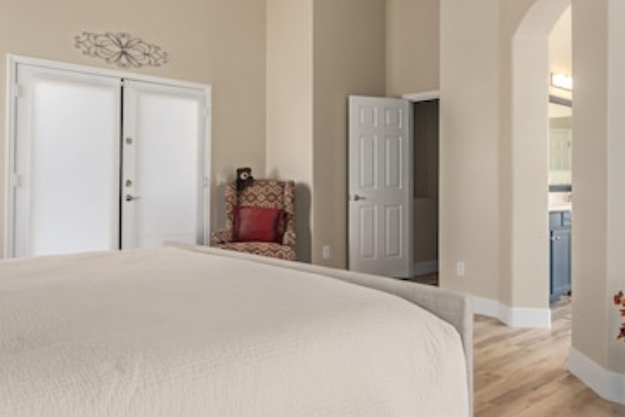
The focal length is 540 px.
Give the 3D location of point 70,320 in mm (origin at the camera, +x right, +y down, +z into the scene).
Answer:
(-613, 284, 1328)

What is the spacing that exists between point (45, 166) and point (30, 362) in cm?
331

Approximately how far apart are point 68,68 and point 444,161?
3.25m

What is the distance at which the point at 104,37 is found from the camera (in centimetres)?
417

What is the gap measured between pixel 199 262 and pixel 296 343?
1.11 m

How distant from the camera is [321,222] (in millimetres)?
5317

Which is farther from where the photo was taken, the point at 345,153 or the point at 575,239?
the point at 345,153

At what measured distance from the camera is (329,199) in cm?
542

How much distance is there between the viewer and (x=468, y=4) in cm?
470

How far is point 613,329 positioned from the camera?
2972 mm

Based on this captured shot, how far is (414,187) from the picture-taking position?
7.23m

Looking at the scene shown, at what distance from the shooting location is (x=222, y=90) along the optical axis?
5.06 metres

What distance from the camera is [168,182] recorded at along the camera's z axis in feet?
15.4

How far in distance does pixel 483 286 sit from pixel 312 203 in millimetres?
1693

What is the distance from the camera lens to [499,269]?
15.1 ft

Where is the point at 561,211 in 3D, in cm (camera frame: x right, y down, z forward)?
(220, 3, 499)

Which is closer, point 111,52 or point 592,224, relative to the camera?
point 592,224

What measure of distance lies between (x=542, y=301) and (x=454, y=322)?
9.74 feet

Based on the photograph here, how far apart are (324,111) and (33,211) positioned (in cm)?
280

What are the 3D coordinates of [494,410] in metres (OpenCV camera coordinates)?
(0.89, 1.00, 2.77)

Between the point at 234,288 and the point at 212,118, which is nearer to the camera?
the point at 234,288

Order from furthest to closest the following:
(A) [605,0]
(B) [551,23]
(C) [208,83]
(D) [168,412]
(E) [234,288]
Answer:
(C) [208,83] → (B) [551,23] → (A) [605,0] → (E) [234,288] → (D) [168,412]

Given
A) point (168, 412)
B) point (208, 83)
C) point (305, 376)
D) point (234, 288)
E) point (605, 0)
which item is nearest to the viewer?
point (168, 412)
